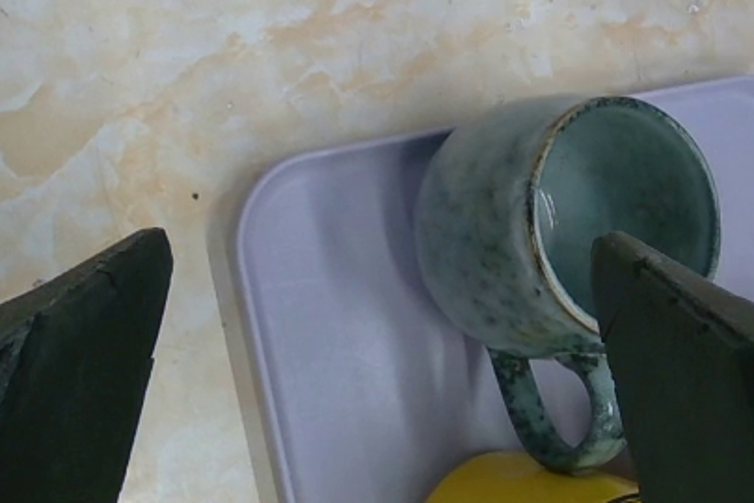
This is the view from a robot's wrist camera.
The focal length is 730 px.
> What's the straight-line gap from fingertip to the lavender rectangular tray at (380, 397)?
150 millimetres
> What's the straight-line gap from fingertip to the speckled grey-green cup at (518, 291)?
89 millimetres
